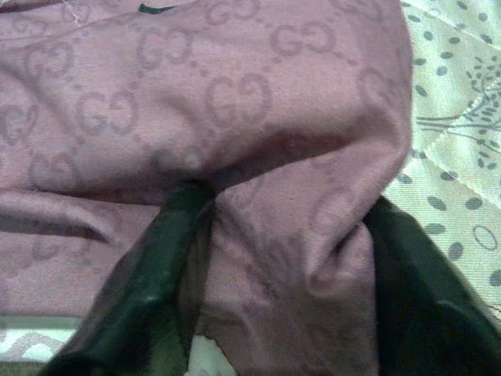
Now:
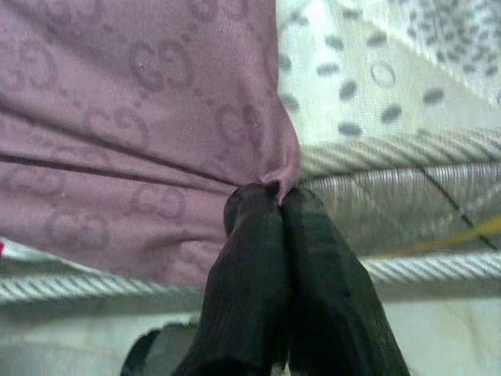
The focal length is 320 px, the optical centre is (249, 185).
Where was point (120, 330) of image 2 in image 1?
out of view
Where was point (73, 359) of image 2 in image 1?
out of view
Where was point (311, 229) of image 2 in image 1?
on the gripper
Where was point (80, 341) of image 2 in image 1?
out of view
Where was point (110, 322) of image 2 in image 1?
out of view
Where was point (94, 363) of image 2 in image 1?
out of view
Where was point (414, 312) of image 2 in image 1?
out of view
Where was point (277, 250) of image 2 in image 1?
on the gripper
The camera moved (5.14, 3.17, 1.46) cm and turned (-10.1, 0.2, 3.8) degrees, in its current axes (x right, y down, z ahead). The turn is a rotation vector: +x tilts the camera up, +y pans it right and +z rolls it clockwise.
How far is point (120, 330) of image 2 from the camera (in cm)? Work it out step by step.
Match in image 1: out of view, so can't triangulate
Depth by eye ≈ 48.3 cm
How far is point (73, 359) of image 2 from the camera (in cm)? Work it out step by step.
Match in image 1: out of view, so can't triangulate
Depth by eye ≈ 47.9 cm
